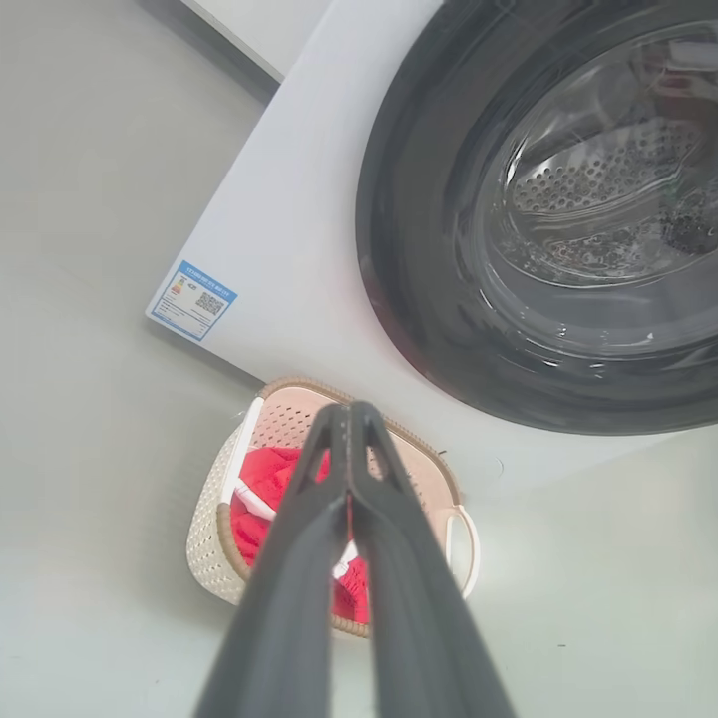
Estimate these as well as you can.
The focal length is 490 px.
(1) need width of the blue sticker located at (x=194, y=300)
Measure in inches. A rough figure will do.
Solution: 3 inches.
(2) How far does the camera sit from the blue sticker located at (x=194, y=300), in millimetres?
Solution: 572 millimetres.
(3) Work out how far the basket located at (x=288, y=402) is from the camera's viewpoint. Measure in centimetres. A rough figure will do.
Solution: 57 centimetres.
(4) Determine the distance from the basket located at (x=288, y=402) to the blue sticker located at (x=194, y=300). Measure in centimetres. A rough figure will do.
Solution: 16 centimetres.
